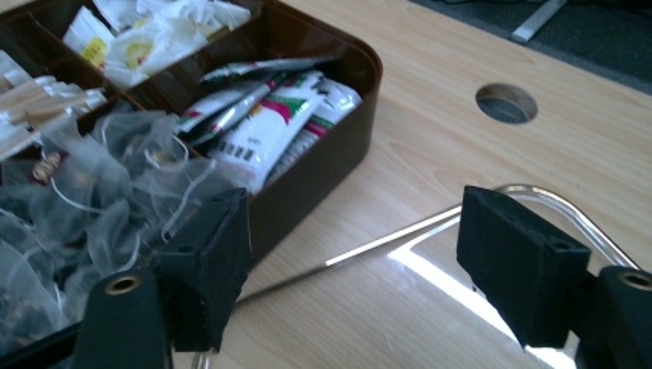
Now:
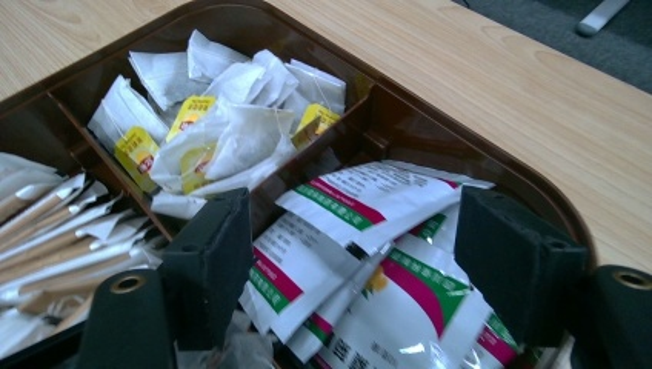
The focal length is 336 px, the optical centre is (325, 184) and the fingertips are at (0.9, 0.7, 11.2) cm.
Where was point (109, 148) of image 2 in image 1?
[75, 56]
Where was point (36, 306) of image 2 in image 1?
[19, 120]
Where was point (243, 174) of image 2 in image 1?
[171, 57]
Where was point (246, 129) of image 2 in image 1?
[176, 37]
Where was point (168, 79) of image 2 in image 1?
[121, 11]
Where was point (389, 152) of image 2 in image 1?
[284, 57]
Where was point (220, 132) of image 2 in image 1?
[156, 35]
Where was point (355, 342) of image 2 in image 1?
[238, 140]
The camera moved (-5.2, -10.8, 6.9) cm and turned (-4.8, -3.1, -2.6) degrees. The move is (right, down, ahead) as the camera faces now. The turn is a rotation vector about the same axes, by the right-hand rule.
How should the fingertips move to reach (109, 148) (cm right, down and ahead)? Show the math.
Match in image 1: (75, 56)
Lens distortion: small
Corrected for the turn = (75, 56) rotated by (4.8, 3.1, 2.6) degrees = (100, 17)
Disparity in y = 17 - 148 = -131 px
Pixels from centre = 17 - 184 = -167 px
Depth = (focal length * move down - pixels from centre * move ahead) / disparity = (336 * (-10.8) - (-167) * 6.9) / (-131) = (-3628.8 - (-1152.3)) / (-131) = -2476.5 / (-131) = 18.9 cm
Right of the camera ~ -12.3 cm
Down from the camera ~ -2.0 cm
From the fingertips = (right, down, depth) - fingertips = (-12.3, -2.0, 18.9) - (0.9, 0.7, 11.2) = (-13.2, -2.7, 7.7) cm
Between the fingers? no
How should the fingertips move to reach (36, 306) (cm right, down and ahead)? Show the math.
Match in image 1: (19, 120)
Lens distortion: small
Corrected for the turn = (19, 120) rotated by (4.8, 3.1, 2.6) degrees = (49, 81)
Disparity in y = 81 - 306 = -225 px
Pixels from centre = 81 - 184 = -103 px
Depth = (focal length * move down - pixels from centre * move ahead) / disparity = (336 * (-10.8) - (-103) * 6.9) / (-225) = (-3628.8 - (-710.7)) / (-225) = -2918.1 / (-225) = 13.0 cm
Right of the camera = (x - centre x) * depth / focal length = (36 - 325) * 13.0 / 336 = -11.2 cm
Down from the camera = (y - centre y) * depth / focal length = (306 - 184) * 13.0 / 336 = 4.7 cm
From the fingertips = (right, down, depth) - fingertips = (-11.2, 4.7, 13.0) - (0.9, 0.7, 11.2) = (-12.1, 4.0, 1.8) cm
Between the fingers? no
